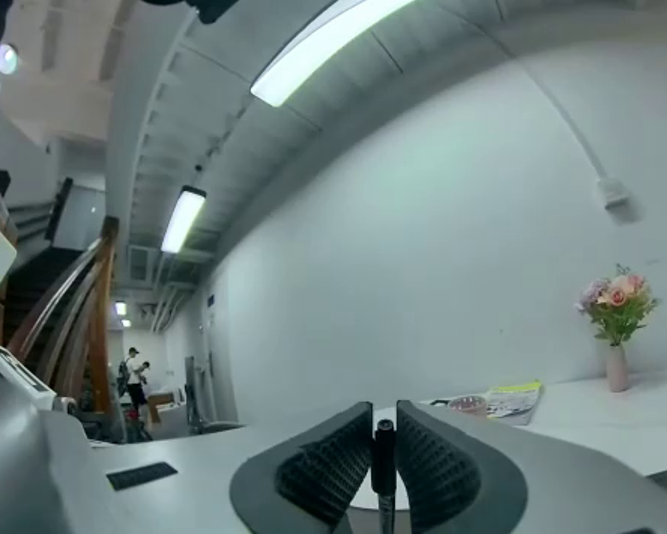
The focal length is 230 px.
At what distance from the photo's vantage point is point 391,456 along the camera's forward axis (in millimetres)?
94

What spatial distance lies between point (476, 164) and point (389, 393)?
3.698 feet

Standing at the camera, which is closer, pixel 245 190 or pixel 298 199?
pixel 298 199

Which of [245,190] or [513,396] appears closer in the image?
[513,396]

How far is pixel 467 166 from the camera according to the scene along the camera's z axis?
2.820 feet

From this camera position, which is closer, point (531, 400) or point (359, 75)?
point (531, 400)

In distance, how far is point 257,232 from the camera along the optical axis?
218.6cm

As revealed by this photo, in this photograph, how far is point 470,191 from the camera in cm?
83.5

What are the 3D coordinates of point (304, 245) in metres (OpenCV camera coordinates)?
(-0.204, -0.146, 1.597)

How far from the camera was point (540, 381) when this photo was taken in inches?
20.59

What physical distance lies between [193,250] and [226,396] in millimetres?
1915

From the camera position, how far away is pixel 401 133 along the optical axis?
115.8 centimetres

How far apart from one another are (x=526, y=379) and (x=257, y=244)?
2.18 meters

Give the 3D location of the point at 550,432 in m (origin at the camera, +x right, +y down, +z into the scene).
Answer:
(0.451, 0.356, 0.272)

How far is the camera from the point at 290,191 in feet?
6.12

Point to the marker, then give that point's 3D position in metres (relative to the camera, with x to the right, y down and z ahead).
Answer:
(382,474), at (0.022, 0.115, 0.095)

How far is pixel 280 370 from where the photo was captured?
162.1 centimetres

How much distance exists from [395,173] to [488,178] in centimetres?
48.5
